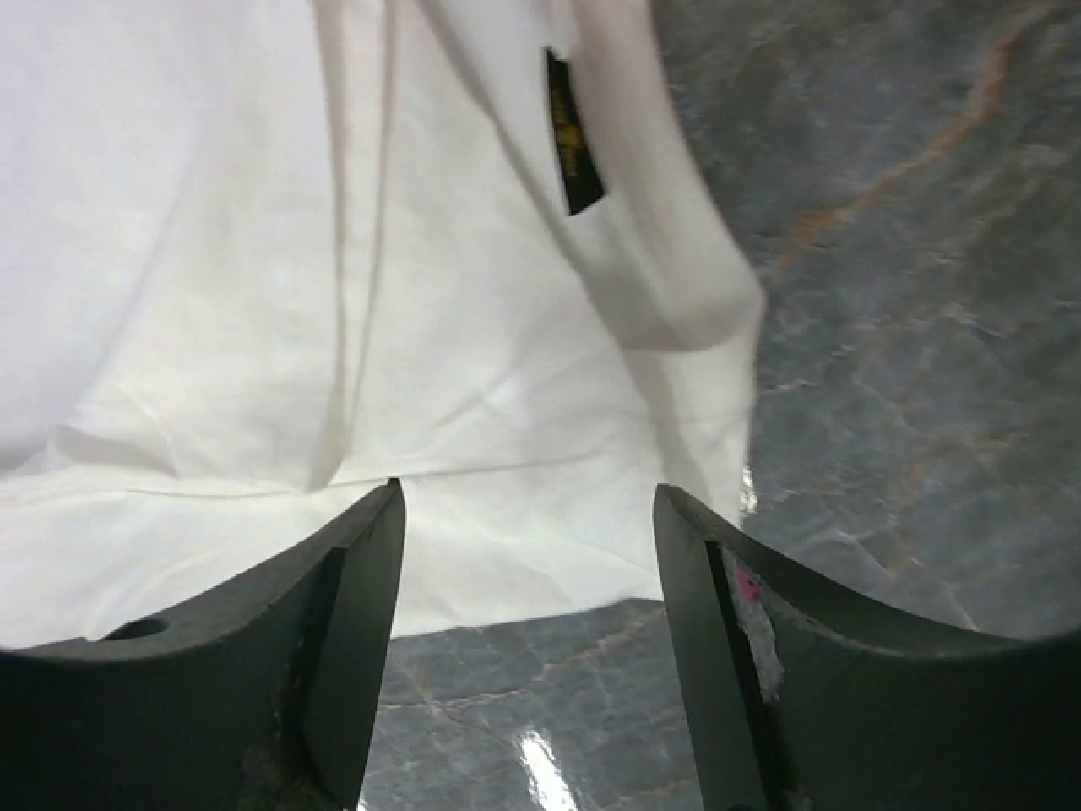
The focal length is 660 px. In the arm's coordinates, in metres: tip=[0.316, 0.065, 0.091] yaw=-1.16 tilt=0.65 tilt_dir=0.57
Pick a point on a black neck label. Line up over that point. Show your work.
Black neck label: at (583, 186)
Spot straight below the gripper: (556, 416)
Gap right in the picture ≈ 0.008 m
Gap up in the picture ≈ 0.074 m
Picture right, in the arm's axes = (cos(yaw), sin(yaw)) = (cos(-1.16), sin(-1.16)) = (0.399, -0.917)
Picture up, in the arm's axes = (-sin(yaw), cos(yaw)) = (0.917, 0.399)
Move = gap right × picture right + gap up × picture up = 0.008 × (0.399, -0.917) + 0.074 × (0.917, 0.399) = (0.071, 0.022) m
Goal = tip + move = (0.316, 0.065) + (0.071, 0.022) = (0.387, 0.087) m
Distance to move = √(0.071² + 0.022²) = 0.074 m
Lined up before moving (within 0.02 m)? 0.074 ≥ 0.02, so no
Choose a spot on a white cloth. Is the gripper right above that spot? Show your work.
White cloth: at (301, 279)
Spot straight below the gripper: (556, 416)
Gap right in the picture ≈ -0.080 m
Gap up in the picture ≈ 0.046 m
Picture right, in the arm's axes = (cos(yaw), sin(yaw)) = (cos(-1.16), sin(-1.16)) = (0.399, -0.917)
Picture up, in the arm's axes = (-sin(yaw), cos(yaw)) = (0.917, 0.399)
Move = gap right × picture right + gap up × picture up = -0.080 × (0.399, -0.917) + 0.046 × (0.917, 0.399) = (0.010, 0.092) m
Goal = tip + move = (0.316, 0.065) + (0.010, 0.092) = (0.326, 0.157) m
Distance to move = √(0.010² + 0.092²) = 0.093 m
Lined up (within 0.02 m)? 0.093 ≥ 0.02, so no
